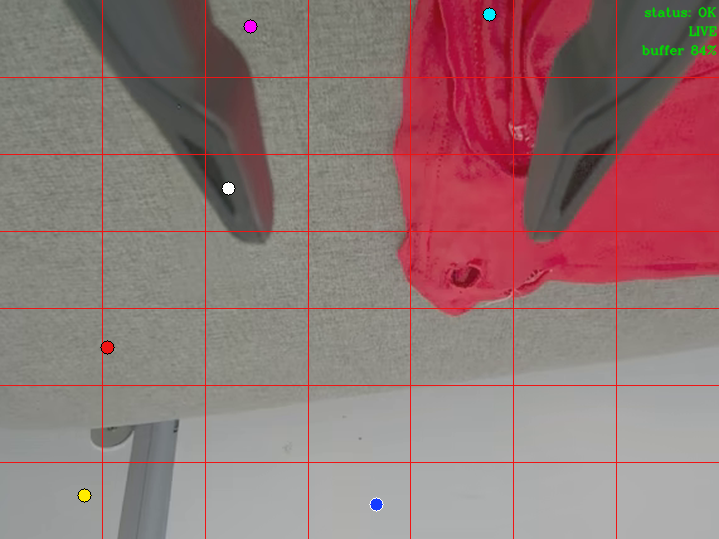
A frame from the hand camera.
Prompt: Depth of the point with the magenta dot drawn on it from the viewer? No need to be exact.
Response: Roughly 9 inches

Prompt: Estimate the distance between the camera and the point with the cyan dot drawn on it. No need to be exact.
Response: Roughly 8 inches

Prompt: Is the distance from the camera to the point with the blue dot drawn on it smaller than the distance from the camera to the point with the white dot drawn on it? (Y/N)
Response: N

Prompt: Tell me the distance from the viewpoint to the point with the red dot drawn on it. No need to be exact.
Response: Roughly 14 inches

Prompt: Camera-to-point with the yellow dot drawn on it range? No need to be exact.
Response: Roughly 24 inches

